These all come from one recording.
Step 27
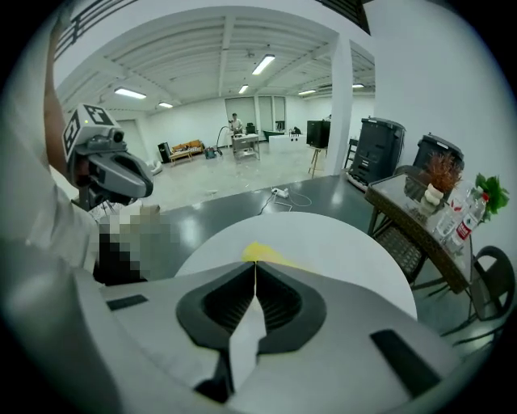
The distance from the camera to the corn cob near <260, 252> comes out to 0.2 m.
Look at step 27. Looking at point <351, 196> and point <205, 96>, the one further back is point <205, 96>.
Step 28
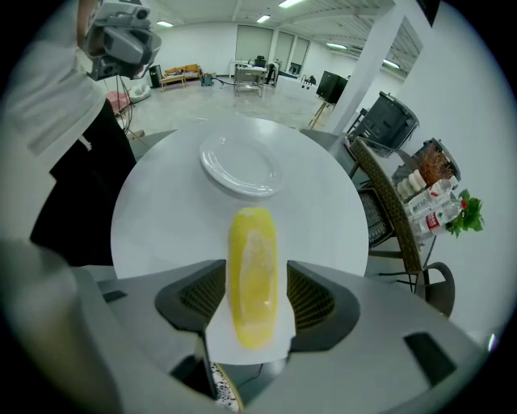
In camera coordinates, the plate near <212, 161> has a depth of 0.2 m.
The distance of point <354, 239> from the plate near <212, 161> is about 0.3 m.
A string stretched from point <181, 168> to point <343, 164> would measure 1.8 m.
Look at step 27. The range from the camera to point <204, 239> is 1.1 m.
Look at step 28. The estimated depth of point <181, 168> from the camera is 0.2 m.
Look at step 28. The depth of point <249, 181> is 0.2 m.
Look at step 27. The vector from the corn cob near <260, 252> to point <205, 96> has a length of 6.0 m.
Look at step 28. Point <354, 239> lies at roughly 0.2 m from the camera.
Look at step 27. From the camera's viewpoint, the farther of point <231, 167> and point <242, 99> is point <242, 99>.
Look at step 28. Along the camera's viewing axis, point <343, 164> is 1.4 m out.
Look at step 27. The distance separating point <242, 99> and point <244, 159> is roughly 3.3 m.
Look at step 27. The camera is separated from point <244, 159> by 3.8 m.
